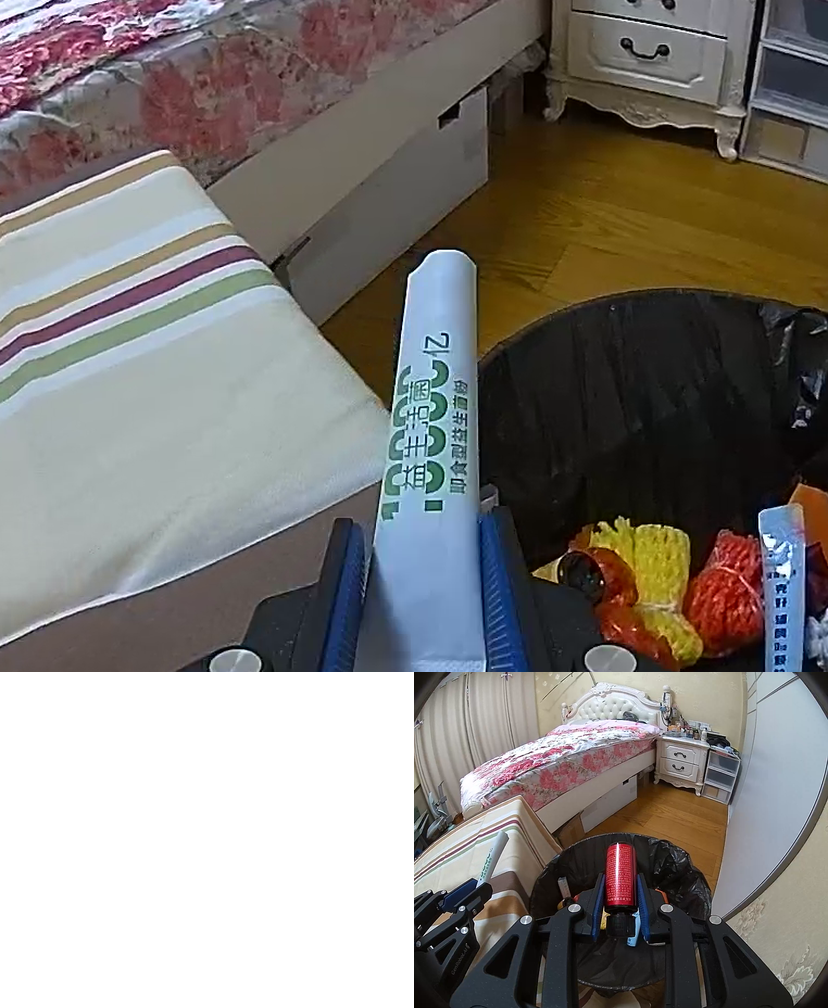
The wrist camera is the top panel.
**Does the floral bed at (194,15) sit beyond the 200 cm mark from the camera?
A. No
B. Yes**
A.

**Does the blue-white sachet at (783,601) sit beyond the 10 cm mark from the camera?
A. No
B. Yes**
B.

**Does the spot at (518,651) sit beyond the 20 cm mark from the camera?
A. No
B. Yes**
A.

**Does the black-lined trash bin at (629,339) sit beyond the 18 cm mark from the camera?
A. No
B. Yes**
B.

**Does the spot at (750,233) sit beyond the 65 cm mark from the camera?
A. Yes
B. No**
A.

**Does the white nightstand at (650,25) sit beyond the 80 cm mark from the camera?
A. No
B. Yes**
B.

